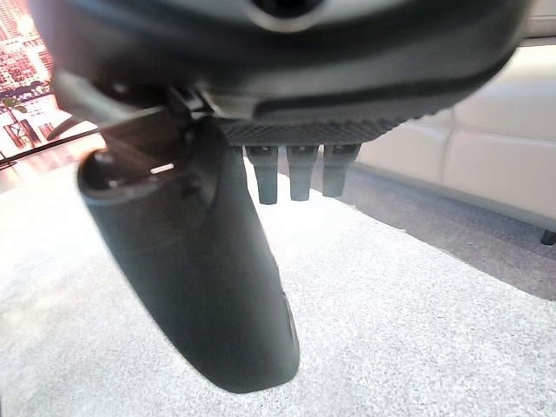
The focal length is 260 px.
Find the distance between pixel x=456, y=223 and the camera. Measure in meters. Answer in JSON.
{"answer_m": 0.611}
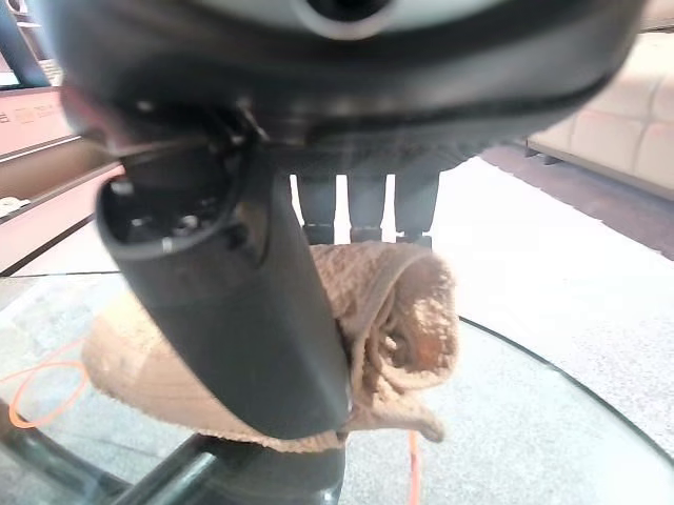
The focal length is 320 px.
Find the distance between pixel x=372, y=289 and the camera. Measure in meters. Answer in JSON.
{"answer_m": 0.081}
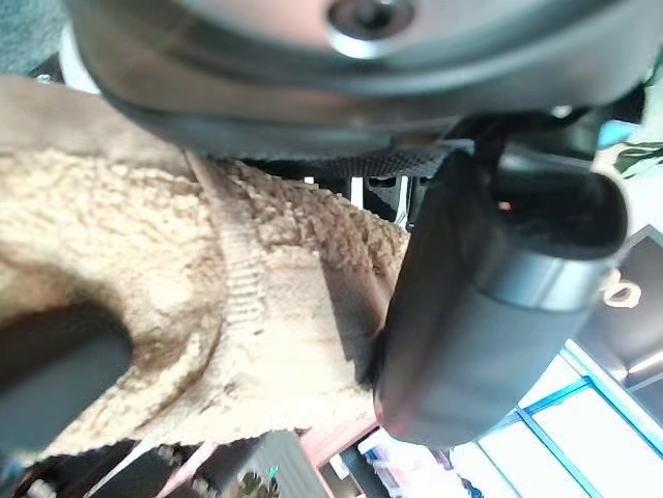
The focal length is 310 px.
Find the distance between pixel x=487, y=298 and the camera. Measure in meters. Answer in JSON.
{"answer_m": 0.056}
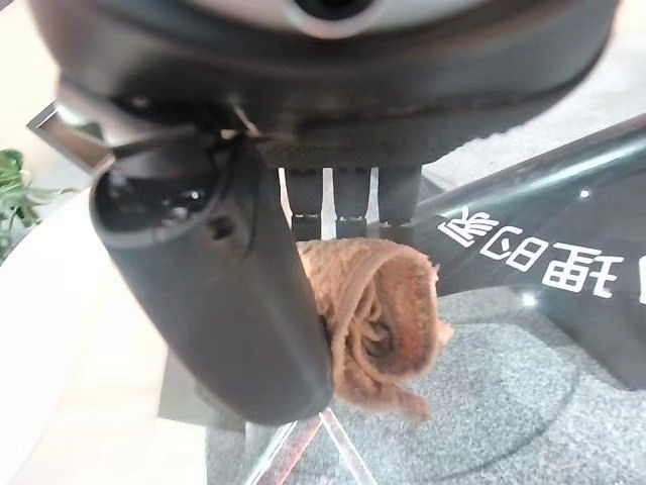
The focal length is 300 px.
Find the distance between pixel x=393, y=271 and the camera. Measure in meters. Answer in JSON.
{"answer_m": 0.095}
